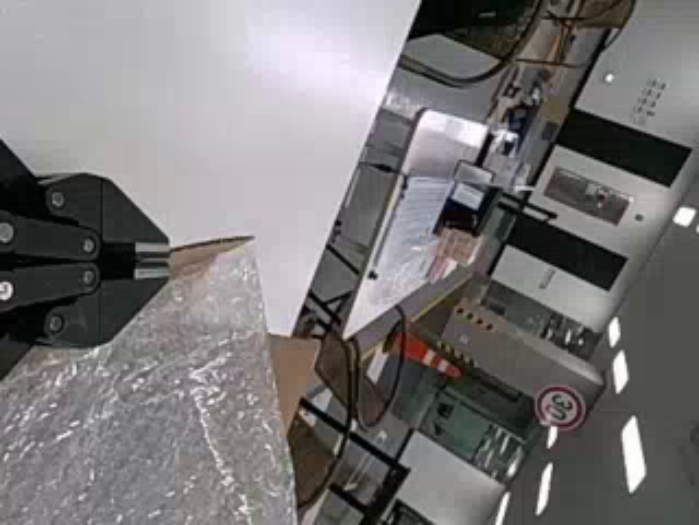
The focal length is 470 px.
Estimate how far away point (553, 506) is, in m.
6.469
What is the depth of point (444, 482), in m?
8.757
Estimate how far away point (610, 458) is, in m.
5.397
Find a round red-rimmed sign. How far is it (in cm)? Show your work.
Pixel: (560, 399)
Endpoints: (536, 407), (584, 407)
Apparent size = 584 − 536 = 48 px
Physical size ≈ 43.4 cm
Distance from the camera = focal length × physical size / apparent size = 470 × 43.4 / 48 = 425.0 cm
